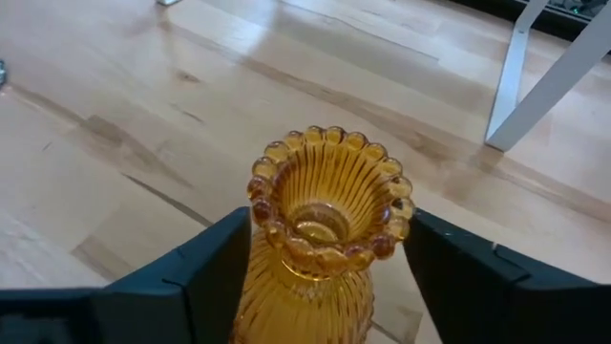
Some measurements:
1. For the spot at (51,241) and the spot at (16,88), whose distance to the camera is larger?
the spot at (16,88)
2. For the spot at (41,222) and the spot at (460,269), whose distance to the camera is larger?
the spot at (41,222)
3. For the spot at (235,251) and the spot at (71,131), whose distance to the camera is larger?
the spot at (71,131)
